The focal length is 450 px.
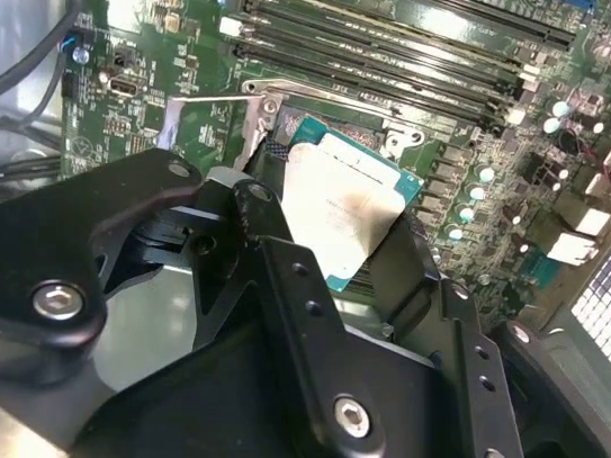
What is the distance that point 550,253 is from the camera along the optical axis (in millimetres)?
252

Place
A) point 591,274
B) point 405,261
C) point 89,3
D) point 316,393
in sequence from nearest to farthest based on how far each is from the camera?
point 316,393 → point 405,261 → point 89,3 → point 591,274

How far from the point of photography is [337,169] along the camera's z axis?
0.146 metres

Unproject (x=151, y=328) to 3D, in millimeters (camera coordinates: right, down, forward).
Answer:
(-82, 53, 237)

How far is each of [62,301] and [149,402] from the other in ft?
0.063

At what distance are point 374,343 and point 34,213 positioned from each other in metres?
0.068

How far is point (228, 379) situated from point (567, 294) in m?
0.260

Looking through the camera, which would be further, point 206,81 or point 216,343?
point 206,81

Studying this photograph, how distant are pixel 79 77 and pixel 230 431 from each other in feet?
0.753

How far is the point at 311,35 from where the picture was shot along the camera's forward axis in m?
0.220

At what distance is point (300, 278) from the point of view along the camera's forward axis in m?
0.087

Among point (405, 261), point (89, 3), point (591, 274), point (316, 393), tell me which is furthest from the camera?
point (591, 274)

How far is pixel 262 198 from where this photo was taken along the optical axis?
120 millimetres

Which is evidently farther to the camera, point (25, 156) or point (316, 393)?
point (25, 156)

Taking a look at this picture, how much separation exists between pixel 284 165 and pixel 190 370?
84 mm

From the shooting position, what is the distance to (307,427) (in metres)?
0.062

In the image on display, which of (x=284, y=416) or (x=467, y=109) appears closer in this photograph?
(x=284, y=416)

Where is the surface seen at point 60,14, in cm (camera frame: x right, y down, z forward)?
(-12.8, -11.2, 22.9)

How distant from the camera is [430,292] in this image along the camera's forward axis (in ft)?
0.414

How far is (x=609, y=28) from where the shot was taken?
22.0 cm

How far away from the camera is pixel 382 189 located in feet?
0.488

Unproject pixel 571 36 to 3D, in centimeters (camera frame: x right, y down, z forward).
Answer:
(13.1, -9.5, 21.5)

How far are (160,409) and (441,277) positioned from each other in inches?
3.62
